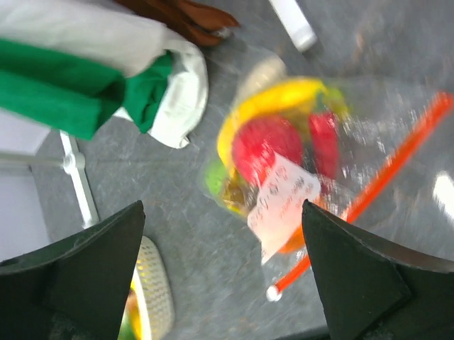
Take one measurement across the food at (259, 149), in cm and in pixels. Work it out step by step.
Real span ~ 7.7 cm
Edge pixels: (234, 163), (296, 131)
Span in the image = sqrt((296 - 234)**2 + (163 - 131)**2) = 70 px
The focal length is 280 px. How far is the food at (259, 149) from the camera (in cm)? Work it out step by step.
Distance from the camera = focal length * real span / span in the image = 280 * 7.7 / 70 = 30.8 cm
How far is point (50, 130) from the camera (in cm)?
84.3
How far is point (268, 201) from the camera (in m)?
0.285
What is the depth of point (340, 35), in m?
0.363
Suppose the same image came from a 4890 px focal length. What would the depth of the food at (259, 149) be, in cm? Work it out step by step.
Distance from the camera = focal length * real span / span in the image = 4890 * 7.7 / 70 = 537.9 cm
